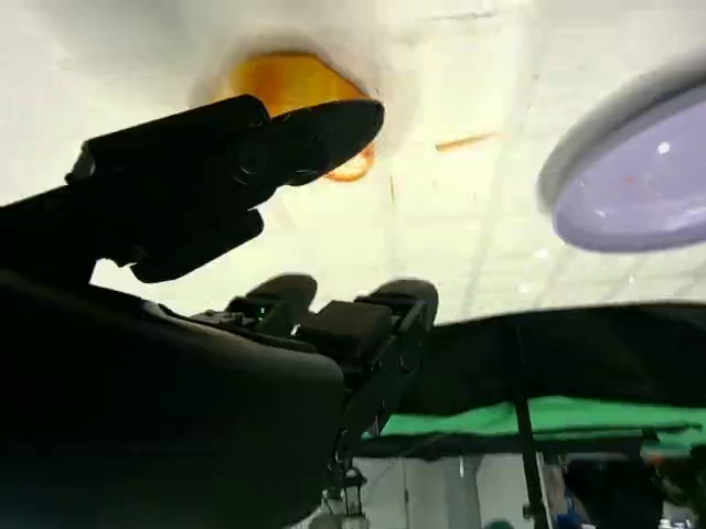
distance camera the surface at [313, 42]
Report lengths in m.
Looks like 0.221 meters.

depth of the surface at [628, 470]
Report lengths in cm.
It's roughly 266.1 centimeters from the lens.

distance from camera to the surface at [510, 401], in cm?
That's 79.1 centimeters.

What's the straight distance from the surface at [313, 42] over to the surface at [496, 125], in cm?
Best guess: 12.7 centimeters.

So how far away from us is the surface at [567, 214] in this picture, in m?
Roughly 0.335 meters from the viewpoint.

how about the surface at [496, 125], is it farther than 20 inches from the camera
no

